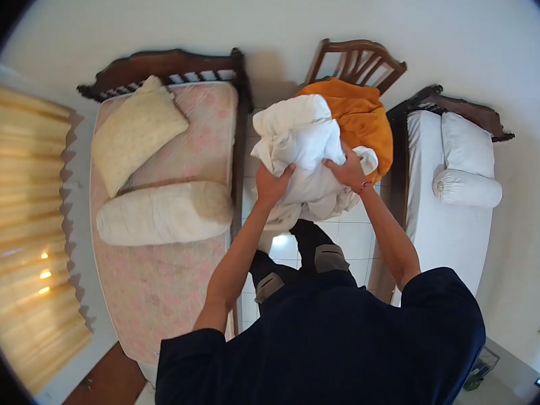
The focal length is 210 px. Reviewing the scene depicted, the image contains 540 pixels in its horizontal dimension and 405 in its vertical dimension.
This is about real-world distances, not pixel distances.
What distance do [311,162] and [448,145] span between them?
1052 millimetres

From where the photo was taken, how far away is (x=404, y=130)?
3.413ft

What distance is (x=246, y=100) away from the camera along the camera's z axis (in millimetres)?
1050

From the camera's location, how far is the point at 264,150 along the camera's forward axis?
517mm

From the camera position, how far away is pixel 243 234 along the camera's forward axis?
1.534 ft

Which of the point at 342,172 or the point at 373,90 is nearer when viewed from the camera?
the point at 342,172

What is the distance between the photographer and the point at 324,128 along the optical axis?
0.501 meters

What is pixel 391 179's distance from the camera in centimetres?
120.2

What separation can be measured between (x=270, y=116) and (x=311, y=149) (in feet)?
0.472

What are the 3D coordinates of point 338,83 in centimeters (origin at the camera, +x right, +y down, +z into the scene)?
(30.8, -55.5, 81.0)

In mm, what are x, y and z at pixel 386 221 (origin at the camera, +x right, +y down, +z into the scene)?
(270, 46, 429)

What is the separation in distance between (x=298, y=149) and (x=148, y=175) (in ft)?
2.830

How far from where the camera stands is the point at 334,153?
0.504 meters

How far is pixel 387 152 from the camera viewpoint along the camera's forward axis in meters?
0.916

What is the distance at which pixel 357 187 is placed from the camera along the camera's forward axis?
0.515 meters

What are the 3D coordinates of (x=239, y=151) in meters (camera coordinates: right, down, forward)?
(-0.162, -0.272, 1.077)

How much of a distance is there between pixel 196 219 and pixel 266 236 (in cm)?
74.0

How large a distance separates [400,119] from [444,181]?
0.490 metres

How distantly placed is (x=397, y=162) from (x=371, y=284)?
1012mm
